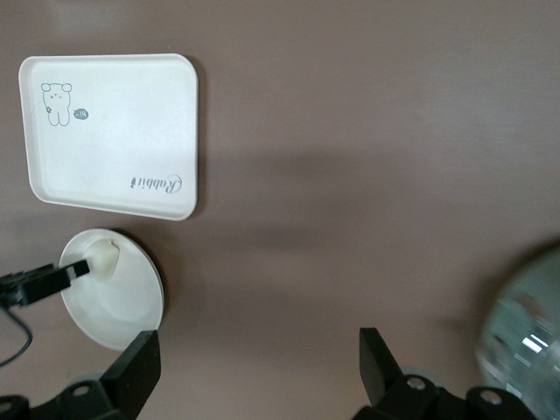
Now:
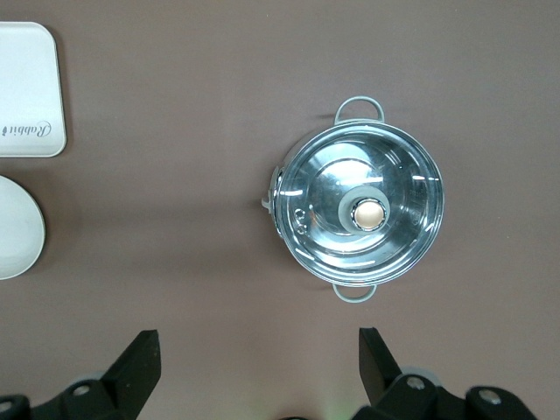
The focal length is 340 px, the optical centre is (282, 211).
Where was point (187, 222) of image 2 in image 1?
[339, 328]
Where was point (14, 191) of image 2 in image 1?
[137, 253]
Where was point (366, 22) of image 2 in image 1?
out of view
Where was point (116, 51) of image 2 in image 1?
[272, 89]
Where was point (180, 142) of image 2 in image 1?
[345, 220]
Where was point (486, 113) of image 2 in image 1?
out of view
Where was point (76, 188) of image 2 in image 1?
[203, 259]
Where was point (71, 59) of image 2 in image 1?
[213, 99]
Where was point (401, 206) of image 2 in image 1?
out of view
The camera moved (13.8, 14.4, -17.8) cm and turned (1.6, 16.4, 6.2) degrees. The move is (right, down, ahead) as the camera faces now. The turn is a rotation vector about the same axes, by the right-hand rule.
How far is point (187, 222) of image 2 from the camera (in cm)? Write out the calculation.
Same point in image 1: (339, 328)
Lens distortion: small
Without the rotation = (339, 328) rotated by (-1.6, -16.4, -6.2) degrees = (254, 336)
Shift in y = 336 - 222 = 114 px
Pixels from centre = 336 - 211 = 125 px
Depth = (focal length * move down - pixels from centre * move ahead) / shift = (340 * 14.4 - 125 * (-17.8)) / 114 = (4896 - (-2225)) / 114 = 7121 / 114 = 62.5 cm
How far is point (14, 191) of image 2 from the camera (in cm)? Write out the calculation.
Same point in image 1: (137, 253)
Lens distortion: small
Without the rotation = (137, 253) rotated by (-1.6, -16.4, -6.2) degrees = (8, 296)
Shift in y = 296 - 191 = 105 px
Pixels from centre = 296 - 211 = 85 px
Depth = (focal length * move down - pixels from centre * move ahead) / shift = (340 * 14.4 - 85 * (-17.8)) / 105 = (4896 - (-1513)) / 105 = 6409 / 105 = 61.0 cm
